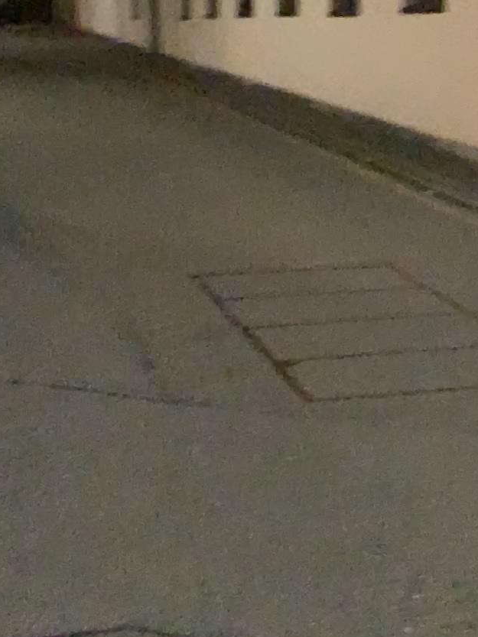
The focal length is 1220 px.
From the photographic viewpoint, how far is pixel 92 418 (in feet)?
14.5

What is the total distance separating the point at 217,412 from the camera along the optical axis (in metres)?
4.51

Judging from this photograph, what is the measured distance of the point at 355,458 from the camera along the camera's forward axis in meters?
4.08

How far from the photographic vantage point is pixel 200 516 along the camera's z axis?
364 cm

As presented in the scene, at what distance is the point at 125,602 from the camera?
314 cm

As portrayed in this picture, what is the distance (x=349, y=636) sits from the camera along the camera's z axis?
297cm
